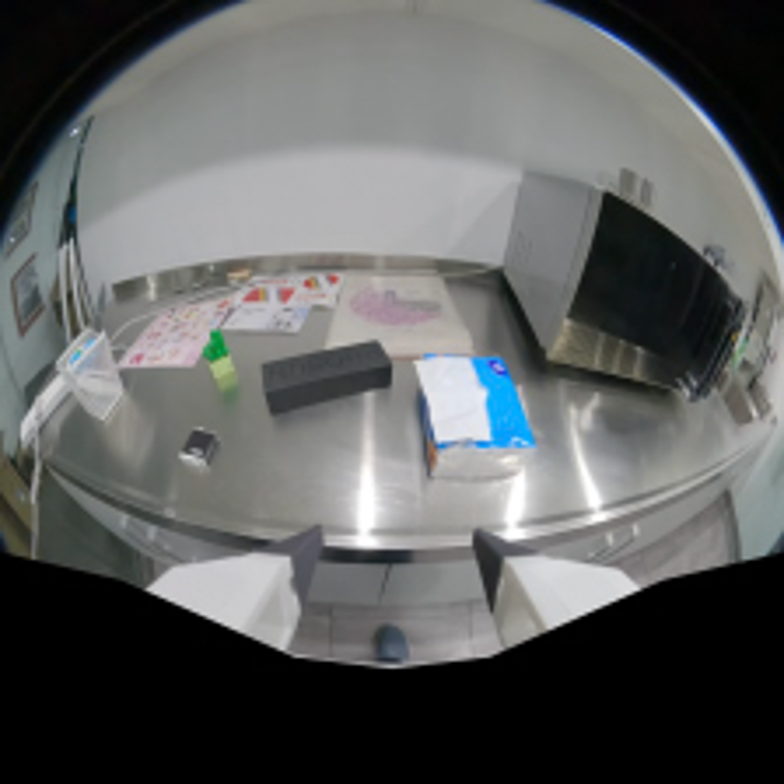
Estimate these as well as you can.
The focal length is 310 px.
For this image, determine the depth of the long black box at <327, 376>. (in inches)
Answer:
13.7 inches, roughly.
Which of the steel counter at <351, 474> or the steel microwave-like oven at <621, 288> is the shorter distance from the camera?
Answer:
The steel counter is the nearer one.
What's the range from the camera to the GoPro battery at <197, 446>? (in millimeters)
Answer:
The depth is 287 millimeters.
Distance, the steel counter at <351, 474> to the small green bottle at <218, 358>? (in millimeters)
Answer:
Somewhere around 249 millimeters.
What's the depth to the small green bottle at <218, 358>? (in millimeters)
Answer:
Somewhere near 373 millimeters.
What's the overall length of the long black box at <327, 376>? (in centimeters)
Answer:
Looks like 15.5 centimeters.
